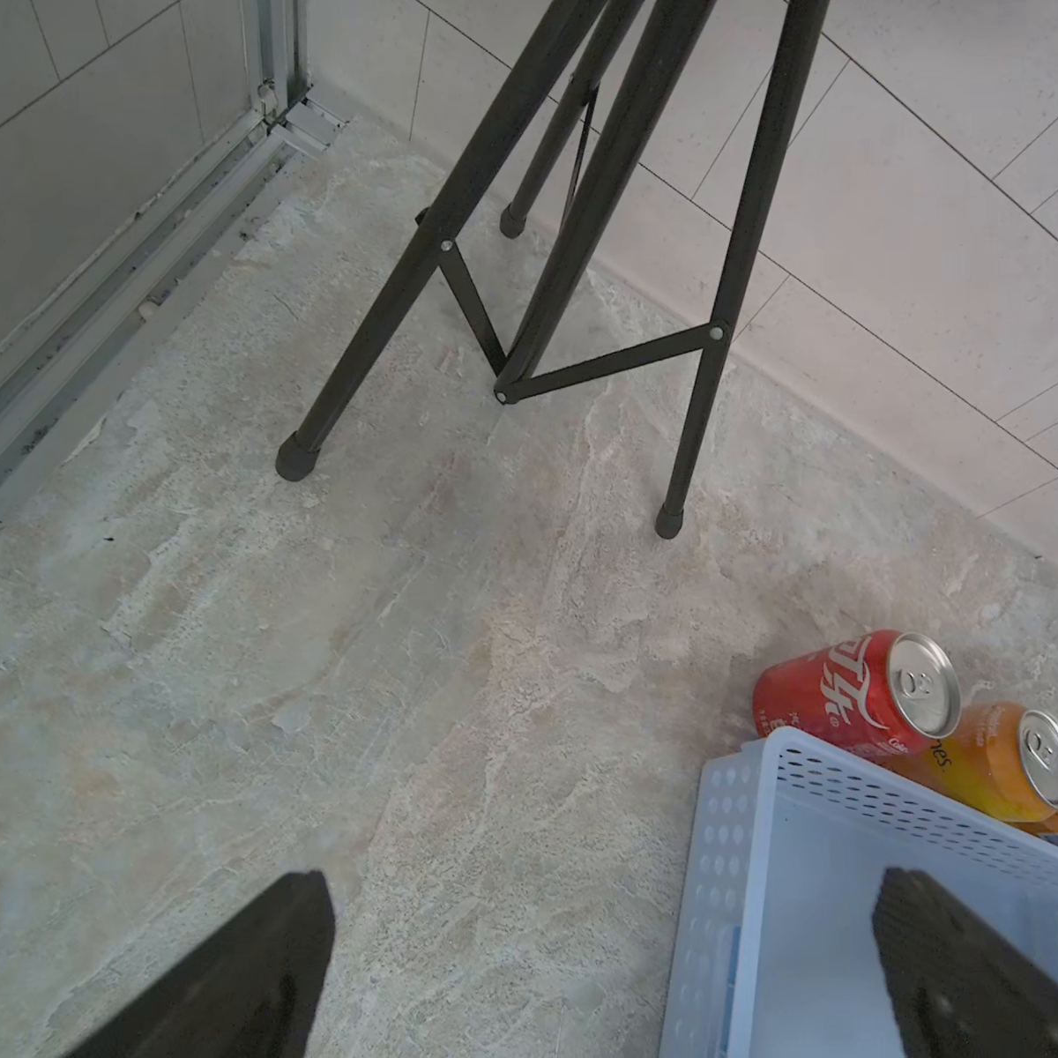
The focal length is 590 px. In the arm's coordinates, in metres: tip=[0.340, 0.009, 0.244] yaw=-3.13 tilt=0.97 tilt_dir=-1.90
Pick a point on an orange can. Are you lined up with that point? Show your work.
Orange can: pixel (1004, 765)
Going straight down, the gripper lands at: (398, 858)
Error right in the image ≈ 0.306 m
Error up in the image ≈ 0.040 m
Image right, in the arm's axes = (cos(yaw), sin(yaw)) = (cos(-3.13), sin(-3.13)) = (-1.000, -0.012)
Image up, in the arm's axes = (-sin(yaw), cos(yaw)) = (0.012, -1.000)
Move = error right × image right + error up × image up = 0.306 × (-1.000, -0.012) + 0.040 × (0.012, -1.000) = (-0.306, -0.044) m
Goal = tip + move = (0.340, 0.009) + (-0.306, -0.044) = (0.034, -0.035) m
Length of the move = √((-0.306)² + (-0.044)²) = 0.309 m
Lined up (within 0.02 m)? 0.309 ≥ 0.02, so no
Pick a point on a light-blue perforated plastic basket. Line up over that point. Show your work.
Light-blue perforated plastic basket: pixel (804, 817)
Going straight down, the gripper lands at: (398, 858)
Error right in the image ≈ 0.251 m
Error up in the image ≈ 0.018 m
Image right, in the arm's axes = (cos(yaw), sin(yaw)) = (cos(-3.13), sin(-3.13)) = (-1.000, -0.012)
Image up, in the arm's axes = (-sin(yaw), cos(yaw)) = (0.012, -1.000)
Move = error right × image right + error up × image up = 0.251 × (-1.000, -0.012) + 0.018 × (0.012, -1.000) = (-0.251, -0.021) m
Goal = tip + move = (0.340, 0.009) + (-0.251, -0.021) = (0.089, -0.012) m
Length of the move = √((-0.251)² + (-0.021)²) = 0.252 m
Lined up to begin with (within 0.02 m)? 0.252 ≥ 0.02, so no
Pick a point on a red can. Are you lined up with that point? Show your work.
Red can: pixel (869, 692)
Going straight down, the gripper lands at: (398, 858)
Error right in the image ≈ 0.214 m
Error up in the image ≈ 0.072 m
Image right, in the arm's axes = (cos(yaw), sin(yaw)) = (cos(-3.13), sin(-3.13)) = (-1.000, -0.012)
Image up, in the arm's axes = (-sin(yaw), cos(yaw)) = (0.012, -1.000)
Move = error right × image right + error up × image up = 0.214 × (-1.000, -0.012) + 0.072 × (0.012, -1.000) = (-0.213, -0.075) m
Goal = tip + move = (0.340, 0.009) + (-0.213, -0.075) = (0.127, -0.066) m
Length of the move = √((-0.213)² + (-0.075)²) = 0.226 m
Lined up (within 0.02 m)? 0.226 ≥ 0.02, so no
